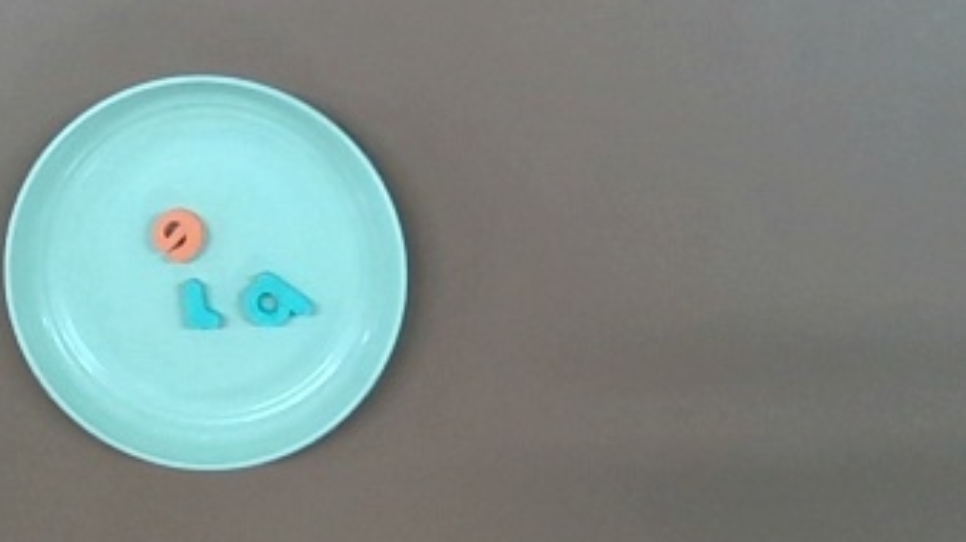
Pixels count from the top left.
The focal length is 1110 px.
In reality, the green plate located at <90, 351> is 7.8 in wide.
